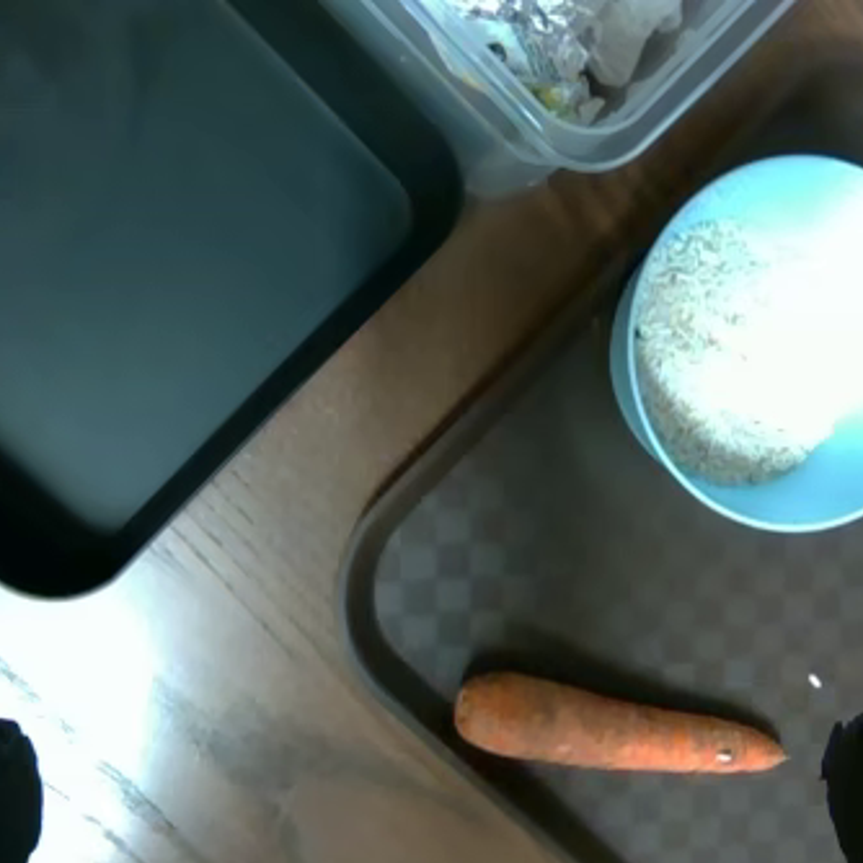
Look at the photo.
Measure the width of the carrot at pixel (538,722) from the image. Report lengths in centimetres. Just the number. 2.3
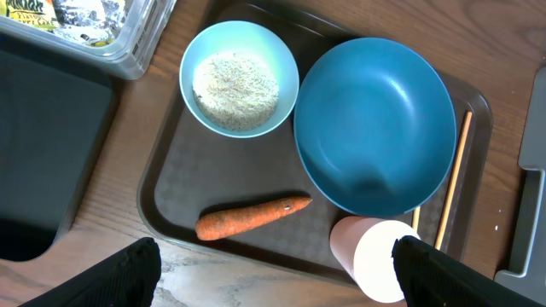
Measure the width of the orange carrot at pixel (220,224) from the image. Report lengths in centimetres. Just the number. 2.3
